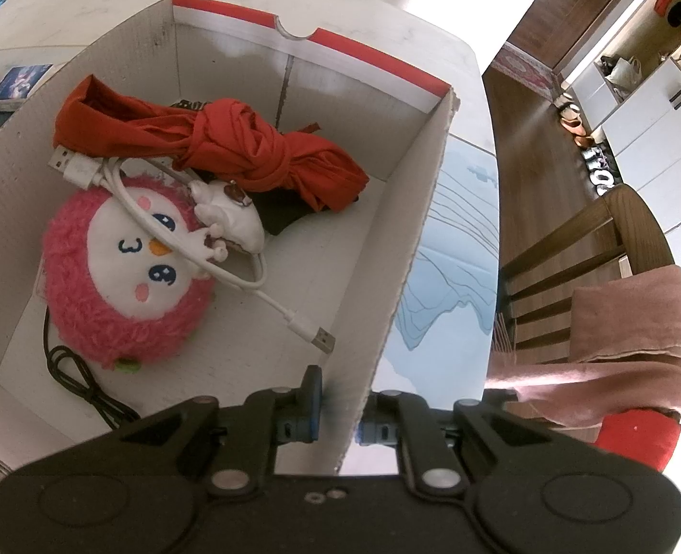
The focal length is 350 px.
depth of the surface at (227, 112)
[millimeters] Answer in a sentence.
The surface at (227, 112) has a depth from the camera of 167 millimeters.
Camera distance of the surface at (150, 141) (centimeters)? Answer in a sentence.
From where the picture was taken, the surface at (150, 141) is about 14.0 centimeters away.
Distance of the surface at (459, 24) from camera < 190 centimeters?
yes
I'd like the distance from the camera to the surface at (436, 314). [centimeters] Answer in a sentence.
The range from the camera to the surface at (436, 314) is 25.1 centimeters.
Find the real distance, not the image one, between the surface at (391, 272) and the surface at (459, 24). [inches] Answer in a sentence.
The straight-line distance between the surface at (391, 272) and the surface at (459, 24) is 50.0 inches.
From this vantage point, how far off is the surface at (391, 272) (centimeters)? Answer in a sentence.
The distance from the camera to the surface at (391, 272) is 13.8 centimeters.
